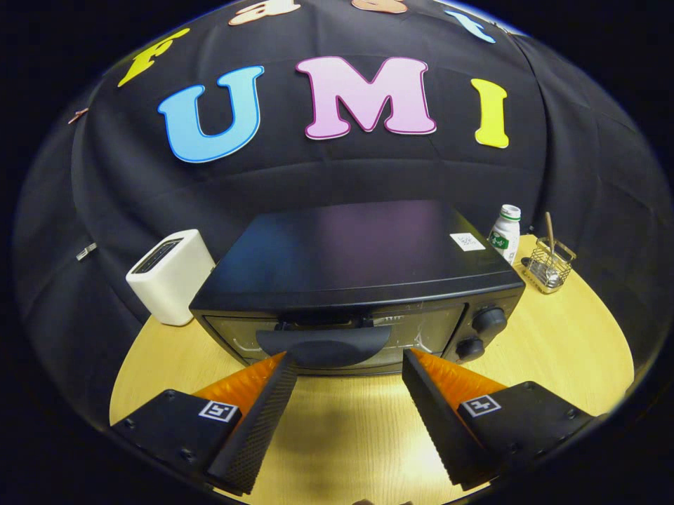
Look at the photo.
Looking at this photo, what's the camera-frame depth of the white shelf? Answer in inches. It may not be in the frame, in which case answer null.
null
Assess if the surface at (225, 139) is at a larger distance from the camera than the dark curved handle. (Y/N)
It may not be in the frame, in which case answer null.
Y
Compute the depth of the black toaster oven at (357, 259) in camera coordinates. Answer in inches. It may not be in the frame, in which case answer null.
8.2 inches
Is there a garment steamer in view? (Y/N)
N
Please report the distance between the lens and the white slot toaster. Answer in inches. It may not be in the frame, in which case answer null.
15.1 inches
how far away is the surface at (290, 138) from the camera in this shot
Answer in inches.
22.7 inches
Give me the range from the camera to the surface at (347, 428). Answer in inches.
8.1 inches
